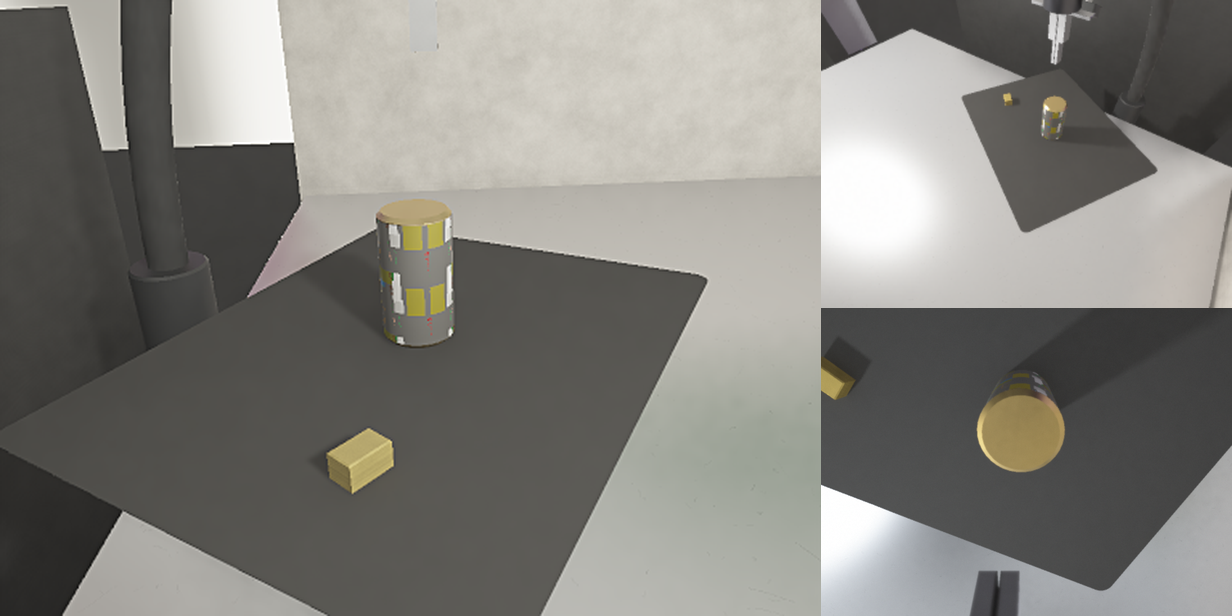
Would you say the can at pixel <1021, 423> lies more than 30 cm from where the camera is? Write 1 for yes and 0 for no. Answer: 0
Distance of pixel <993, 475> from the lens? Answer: about 36.1 cm
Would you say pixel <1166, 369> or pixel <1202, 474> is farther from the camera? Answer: pixel <1202, 474>
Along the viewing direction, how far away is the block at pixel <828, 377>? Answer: about 28.9 cm
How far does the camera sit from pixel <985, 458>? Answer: about 35.1 cm
